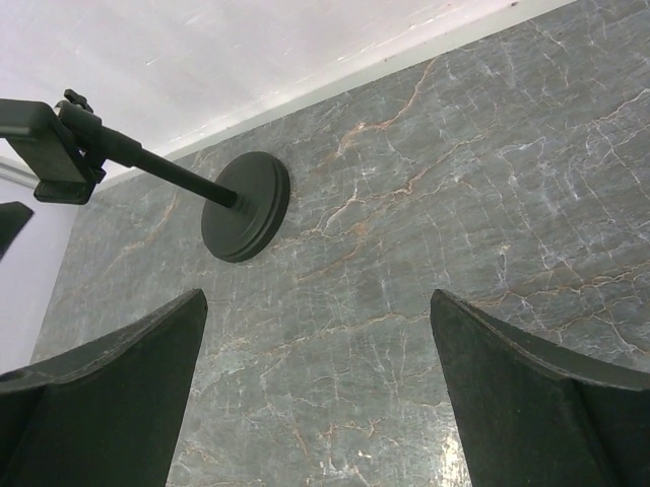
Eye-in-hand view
**How far off is the spot at (385, 244) from whoever took this picture?
A. 28 cm
B. 45 cm**
A. 28 cm

**How far off is the spot at (282, 310) from whoever took this picture?
A. 7 cm
B. 15 cm
C. 32 cm**
C. 32 cm

**How far off is the spot at (494, 394) from whoever took this picture?
A. 15 cm
B. 6 cm
C. 24 cm
D. 10 cm**
D. 10 cm

**How far off is the spot at (53, 459) from whoever took this picture?
A. 7 cm
B. 10 cm**
A. 7 cm

**How far off is the spot at (139, 185) from whoever took this picture?
A. 24 cm
B. 58 cm
C. 37 cm
D. 15 cm**
B. 58 cm

**How far off is the spot at (174, 69) from whoever took this picture?
A. 73 cm
B. 42 cm**
B. 42 cm

**How far does the camera sit from the spot at (539, 169)?
A. 82 cm
B. 12 cm
C. 23 cm
D. 43 cm**
C. 23 cm

**how far away is the spot at (494, 394) from the spot at (282, 310)
A. 39 cm
B. 24 cm**
B. 24 cm

